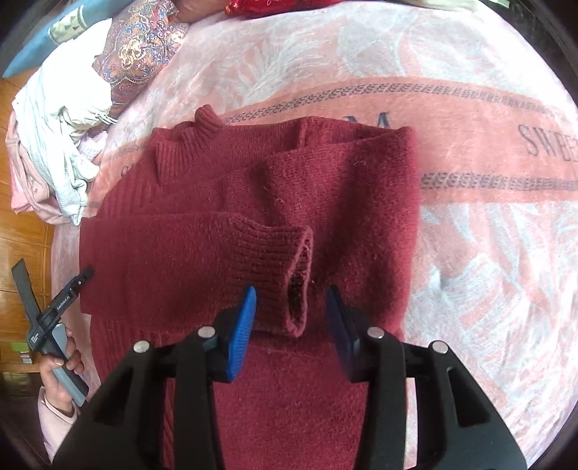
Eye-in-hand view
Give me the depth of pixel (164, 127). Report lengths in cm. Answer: 27.6 cm
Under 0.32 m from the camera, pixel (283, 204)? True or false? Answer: true
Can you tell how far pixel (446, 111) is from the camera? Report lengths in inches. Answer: 5.9 in
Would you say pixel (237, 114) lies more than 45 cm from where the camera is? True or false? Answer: false
